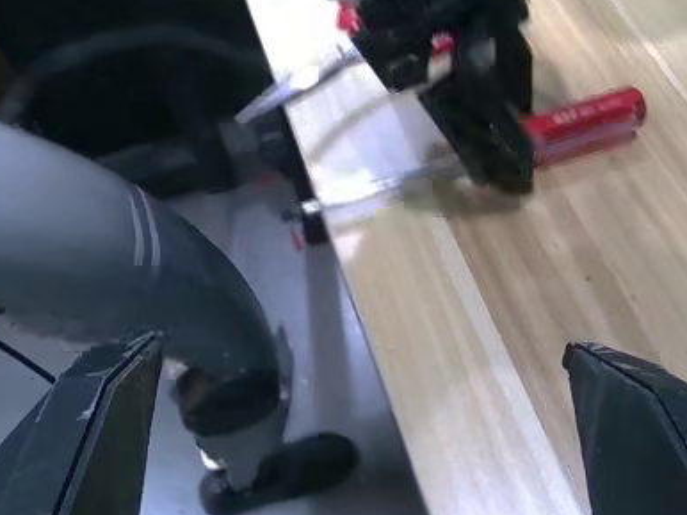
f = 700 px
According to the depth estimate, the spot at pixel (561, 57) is thirty-nine centimetres from the camera.
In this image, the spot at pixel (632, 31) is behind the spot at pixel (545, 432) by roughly eleven centimetres.
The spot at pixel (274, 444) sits sixty-seven centimetres from the camera.
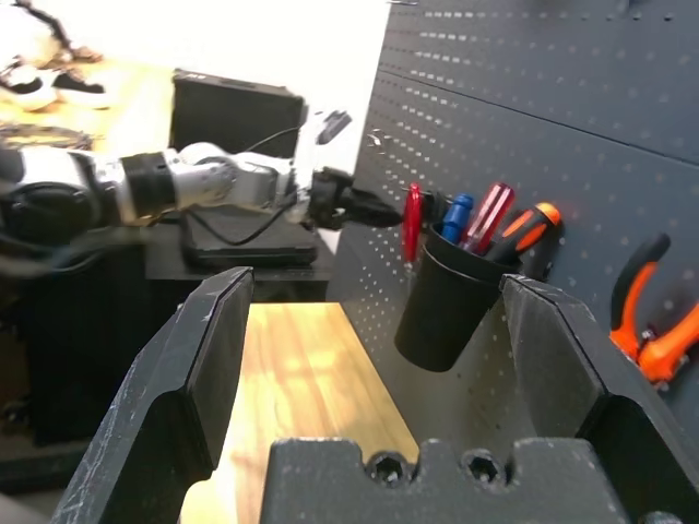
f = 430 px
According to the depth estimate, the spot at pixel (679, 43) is twenty-eight centimetres from the camera.
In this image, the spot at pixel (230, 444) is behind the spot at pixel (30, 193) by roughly fifteen centimetres.
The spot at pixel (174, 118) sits one hundred forty-one centimetres from the camera.
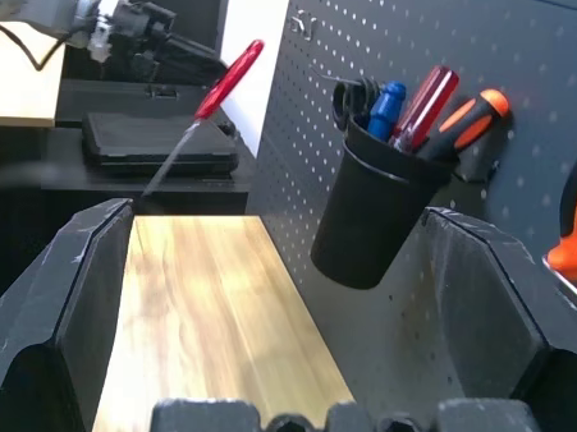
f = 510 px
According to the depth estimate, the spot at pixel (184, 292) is sixty-four centimetres from the camera.
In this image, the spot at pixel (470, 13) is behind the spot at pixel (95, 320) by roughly thirty-one centimetres.
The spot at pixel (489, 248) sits ten centimetres from the camera.
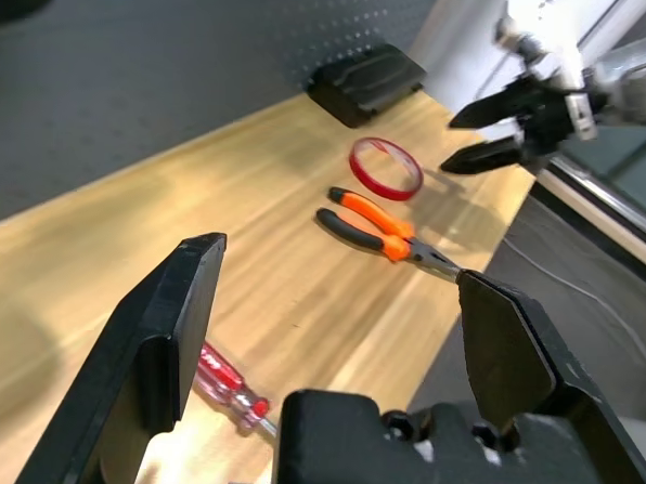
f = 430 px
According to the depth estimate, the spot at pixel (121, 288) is thirty centimetres from the camera.
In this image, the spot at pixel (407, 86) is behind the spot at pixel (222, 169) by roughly nineteen centimetres.
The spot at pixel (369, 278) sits thirty-eight centimetres from the camera.
